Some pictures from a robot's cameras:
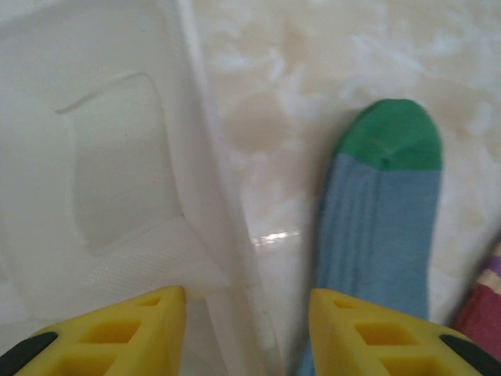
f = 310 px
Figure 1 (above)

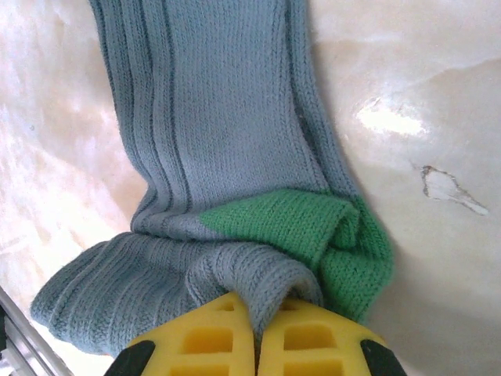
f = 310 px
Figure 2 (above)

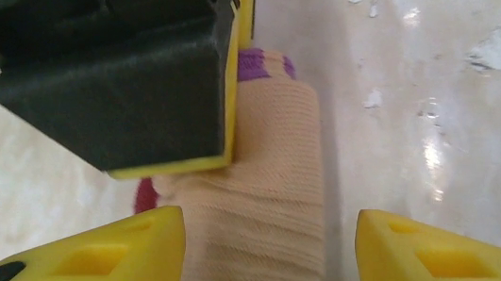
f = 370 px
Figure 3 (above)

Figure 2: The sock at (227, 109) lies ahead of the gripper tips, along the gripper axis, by 29 mm.
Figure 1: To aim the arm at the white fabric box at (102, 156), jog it 78 mm left and 16 mm up.
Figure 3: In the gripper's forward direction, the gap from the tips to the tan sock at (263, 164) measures 23 mm.
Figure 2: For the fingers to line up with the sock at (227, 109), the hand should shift 8 mm left.
